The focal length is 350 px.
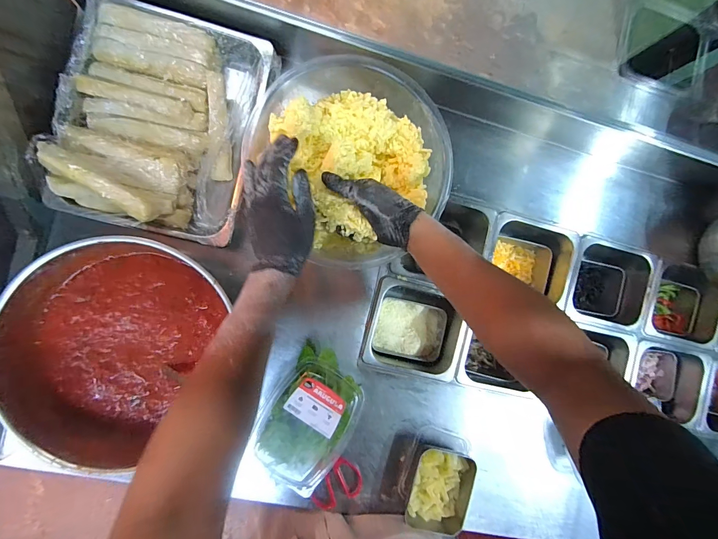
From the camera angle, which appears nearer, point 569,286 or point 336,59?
point 336,59

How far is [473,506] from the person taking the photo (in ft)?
2.362

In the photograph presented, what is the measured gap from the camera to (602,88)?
140.9 cm

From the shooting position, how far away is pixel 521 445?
2.377 feet

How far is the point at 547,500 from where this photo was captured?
668mm

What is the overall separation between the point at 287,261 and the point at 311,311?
0.208m

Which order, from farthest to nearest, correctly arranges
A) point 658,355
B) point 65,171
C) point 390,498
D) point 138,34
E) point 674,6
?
1. point 674,6
2. point 658,355
3. point 390,498
4. point 138,34
5. point 65,171

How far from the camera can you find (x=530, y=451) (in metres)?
0.711

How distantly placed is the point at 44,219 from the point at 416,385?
0.631 metres

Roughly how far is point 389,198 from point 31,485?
1781 mm

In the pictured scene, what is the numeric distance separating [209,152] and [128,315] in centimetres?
27.3

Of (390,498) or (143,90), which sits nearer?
(143,90)

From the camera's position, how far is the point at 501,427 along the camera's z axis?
29.59 inches

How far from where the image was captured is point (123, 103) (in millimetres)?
500

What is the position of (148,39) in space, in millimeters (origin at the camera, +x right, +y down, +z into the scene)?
(-303, -332, 504)

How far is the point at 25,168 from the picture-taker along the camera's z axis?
46.3 cm

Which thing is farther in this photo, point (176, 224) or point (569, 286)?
point (569, 286)

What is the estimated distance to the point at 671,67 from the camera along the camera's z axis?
122.2 cm

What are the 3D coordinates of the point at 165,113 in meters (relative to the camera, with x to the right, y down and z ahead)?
(-0.278, -0.224, 0.500)

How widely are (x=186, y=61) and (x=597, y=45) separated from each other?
1.553 meters

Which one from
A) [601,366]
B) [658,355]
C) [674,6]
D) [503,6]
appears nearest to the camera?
[601,366]

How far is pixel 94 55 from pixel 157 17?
10.4cm

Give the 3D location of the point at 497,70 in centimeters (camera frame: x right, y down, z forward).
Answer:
(56.3, -80.9, 141.9)
